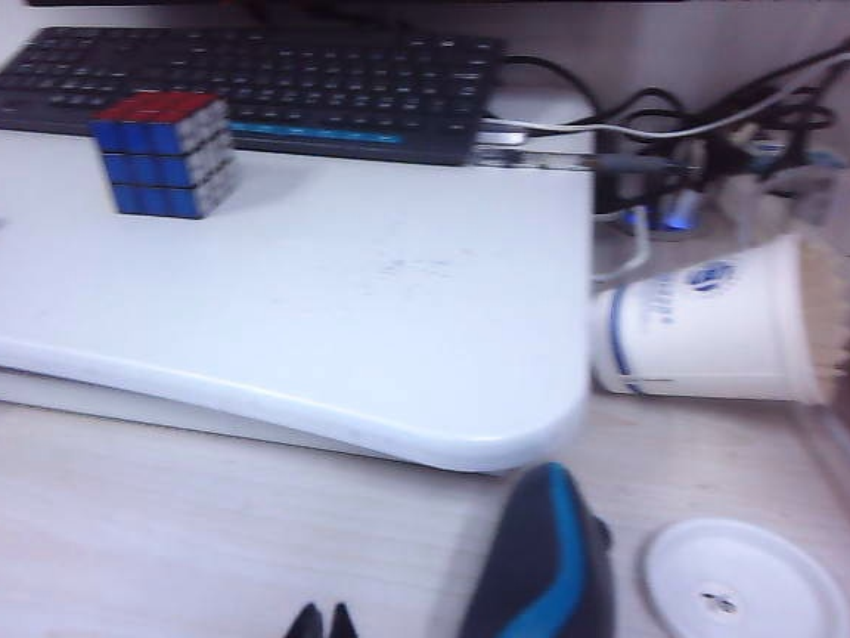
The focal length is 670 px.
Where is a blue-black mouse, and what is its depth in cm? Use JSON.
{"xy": [536, 635], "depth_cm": 18.5}
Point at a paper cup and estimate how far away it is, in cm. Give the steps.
Pixel: (713, 328)
Endpoints: (710, 396), (715, 258)
Size in the image = sqrt((715 - 710)^2 + (396 - 258)^2) = 138 px
Real size ≈ 6.2 cm
Depth = focal length * real size / size in the image = 670 * 6.2 / 138 = 30.1 cm
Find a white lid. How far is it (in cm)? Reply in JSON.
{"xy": [745, 601], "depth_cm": 25.3}
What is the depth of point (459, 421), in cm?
26.0
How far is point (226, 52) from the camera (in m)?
0.56
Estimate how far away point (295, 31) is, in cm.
56.7
